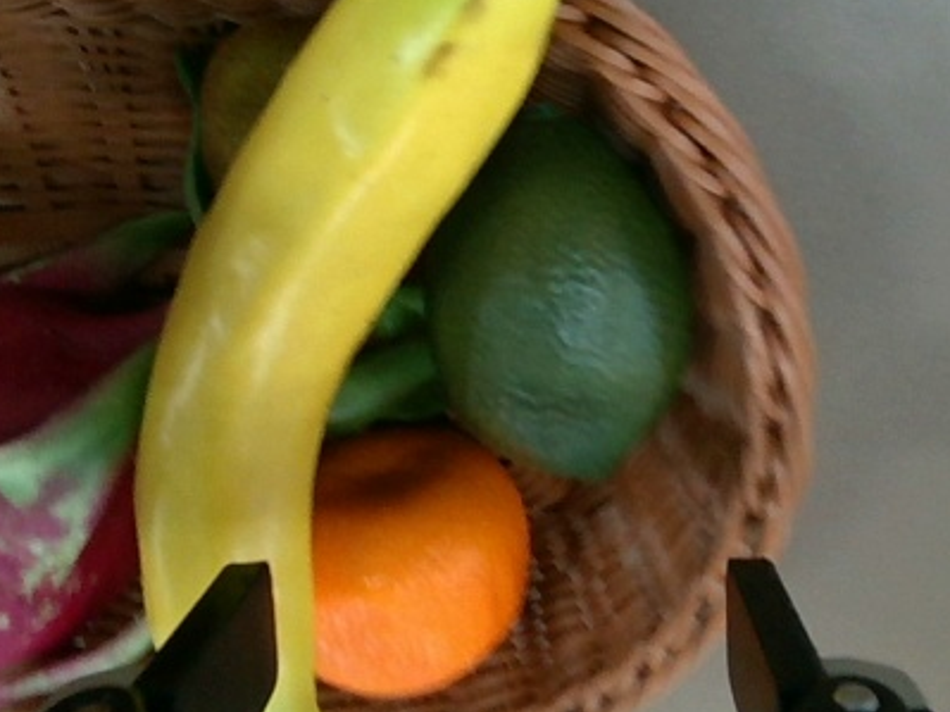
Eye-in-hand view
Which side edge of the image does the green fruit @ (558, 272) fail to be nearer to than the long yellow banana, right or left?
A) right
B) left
B

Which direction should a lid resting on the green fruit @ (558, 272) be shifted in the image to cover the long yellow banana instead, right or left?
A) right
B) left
B

